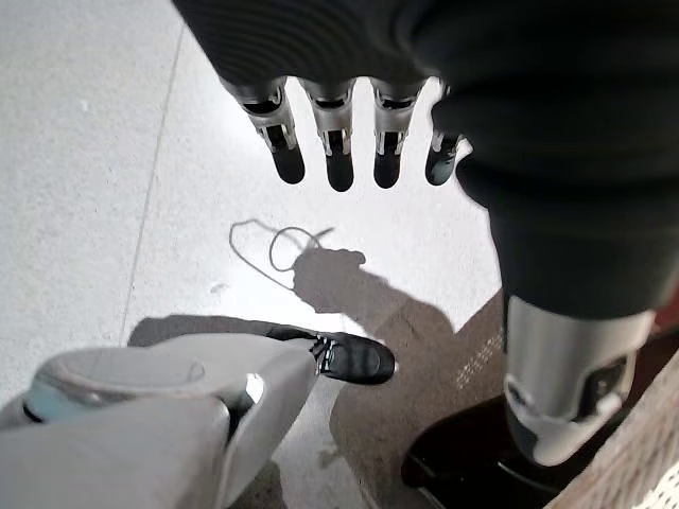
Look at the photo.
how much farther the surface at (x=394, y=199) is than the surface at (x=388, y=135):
354 mm.
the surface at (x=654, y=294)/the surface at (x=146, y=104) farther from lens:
The surface at (x=146, y=104).
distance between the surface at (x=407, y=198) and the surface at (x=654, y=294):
488 mm.
